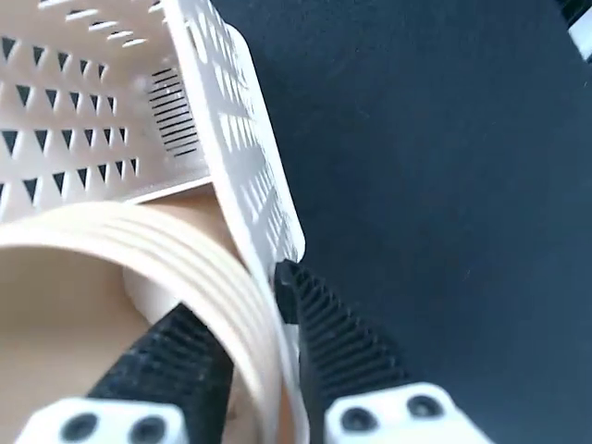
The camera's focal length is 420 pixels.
camera depth of the point at 332,216 (cm):
29
the point at 433,423 depth (cm):
8
camera proximity the point at 532,187 vs the point at 355,131:
point at 355,131
the point at 577,97–the point at 332,216 distance (cm):
22
